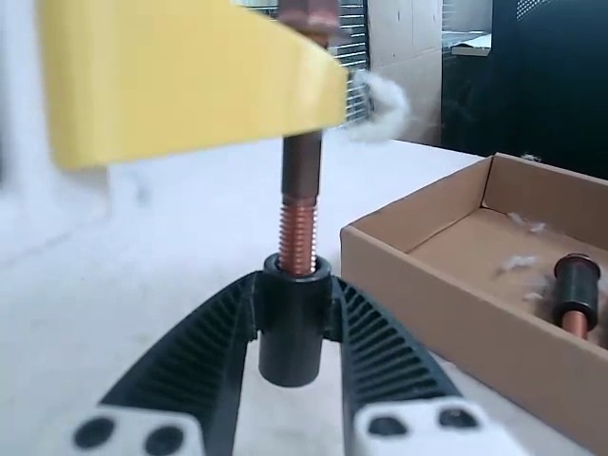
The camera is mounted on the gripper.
How far away from the viewer does the spot at [122, 225] sit?
Answer: 0.321 metres.
What's the extra depth of the black sleeve seen at [290, 347] beyond the spot at [168, 394]?
Answer: 0.043 metres.
For this image, determine the depth of the spot at [436, 73].
Answer: 1.429 metres.
What depth would a depth sensor at the camera report for the spot at [375, 404]?
Answer: 0.079 metres.
Camera-to-spot at [227, 328] range?
Answer: 0.103 metres.
The spot at [14, 420] nearer to the lens than the spot at [158, 218]? Reply YES or NO.
Answer: YES.
Can you estimate how far the spot at [375, 404] is from the black sleeve seen at [290, 347]?
Answer: 0.049 metres.
I need the actual distance from the spot at [158, 218] to the spot at [227, 328], not the on-screen one.
Answer: 0.249 metres.
